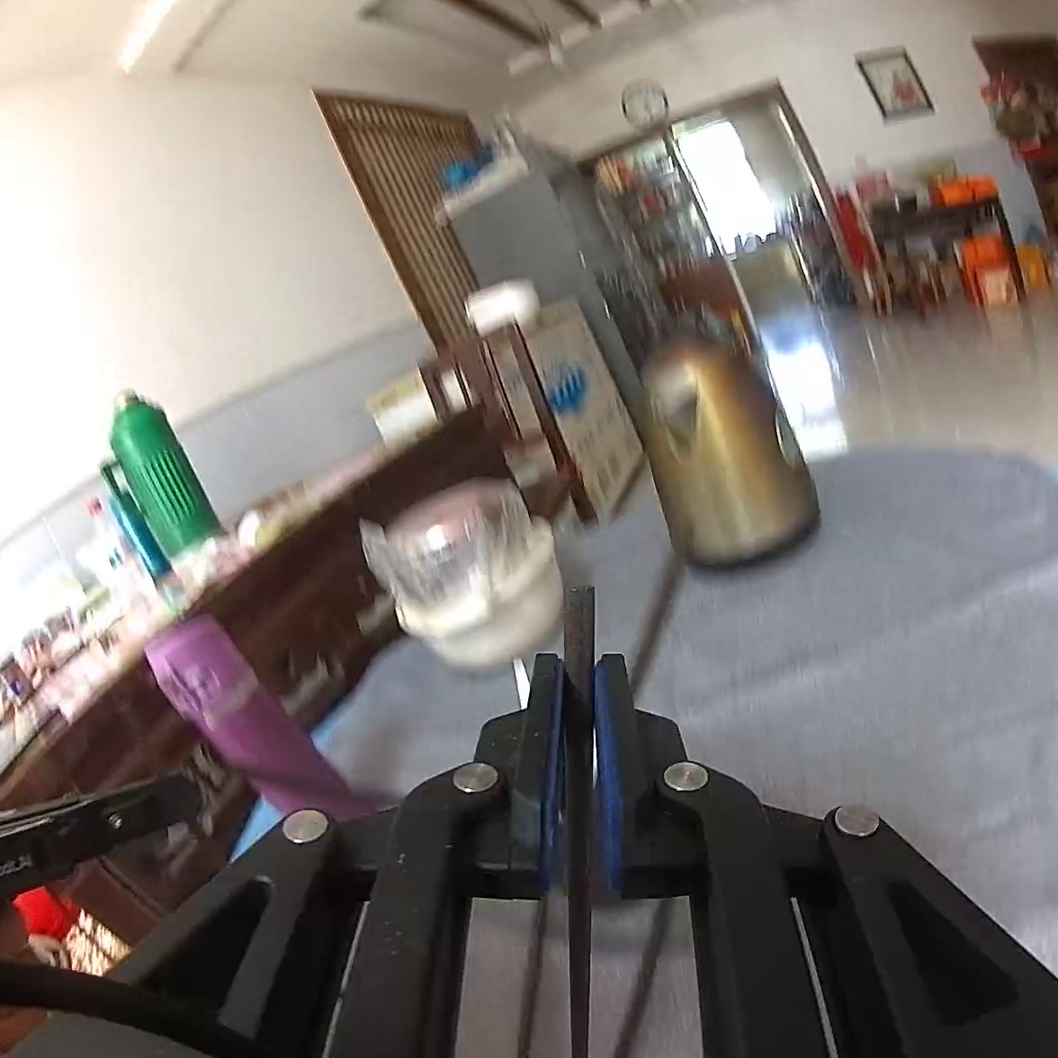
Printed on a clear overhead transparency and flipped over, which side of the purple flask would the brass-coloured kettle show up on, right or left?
Left
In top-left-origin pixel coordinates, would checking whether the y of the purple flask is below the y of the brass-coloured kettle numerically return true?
No
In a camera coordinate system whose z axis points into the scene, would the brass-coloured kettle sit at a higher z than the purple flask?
Yes
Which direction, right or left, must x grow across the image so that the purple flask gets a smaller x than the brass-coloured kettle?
Right
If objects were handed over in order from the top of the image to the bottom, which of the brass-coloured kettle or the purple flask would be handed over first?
The brass-coloured kettle
